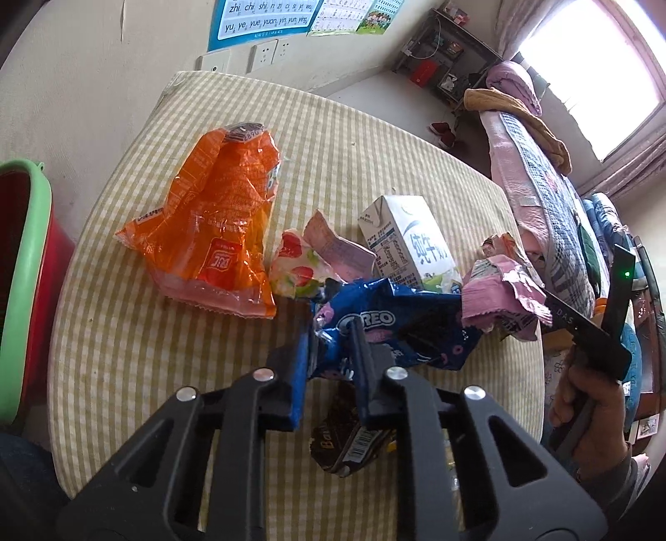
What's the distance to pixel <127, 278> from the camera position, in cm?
Around 12.8 cm
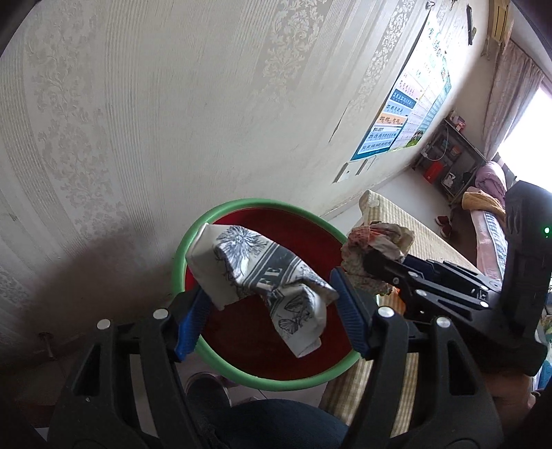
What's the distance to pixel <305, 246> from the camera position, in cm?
Around 33.5 cm
